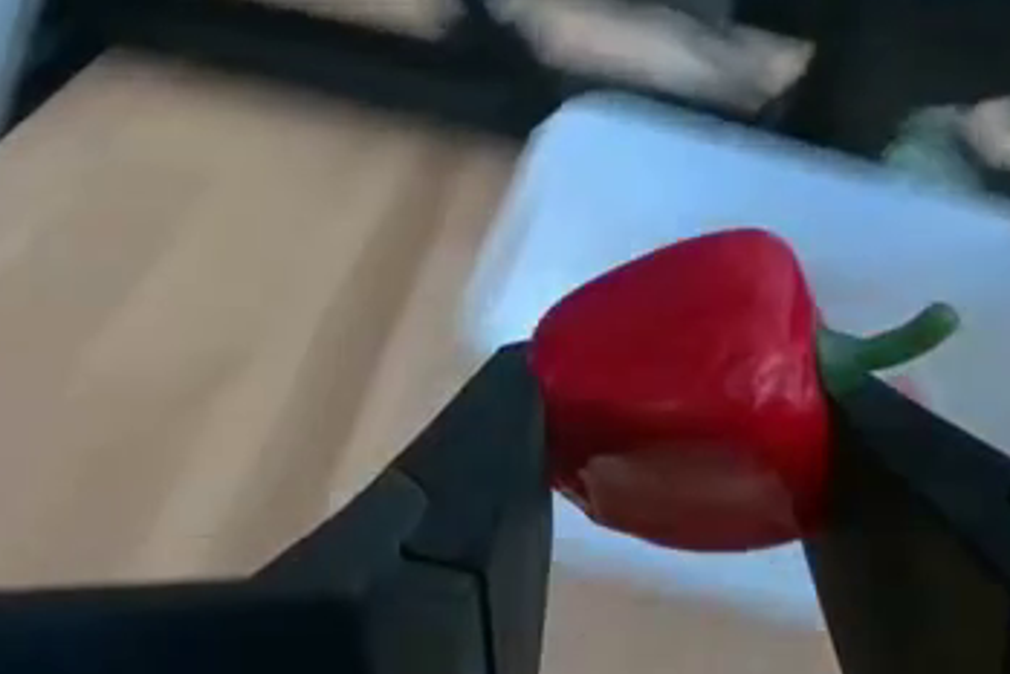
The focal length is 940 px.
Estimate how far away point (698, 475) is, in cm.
9.0
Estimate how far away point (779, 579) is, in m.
0.28
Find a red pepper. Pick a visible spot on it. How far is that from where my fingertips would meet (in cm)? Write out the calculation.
Where the fingertips would meet: at (680, 394), depth ~ 10.9 cm
Red pepper: at (690, 360), depth ~ 9.0 cm
Ahead = object depth - fingertip depth = 9.0 - 10.9 = -1.9 cm
Right of the fingertips ~ -0.1 cm
Down from the fingertips ~ -0.6 cm
Straight-line distance = sqrt(ahead**2 + right**2 + down**2) = sqrt((-1.9)**2 + (-0.1)**2 + (-0.6)**2) = 2.0 cm
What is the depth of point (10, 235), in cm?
33.5
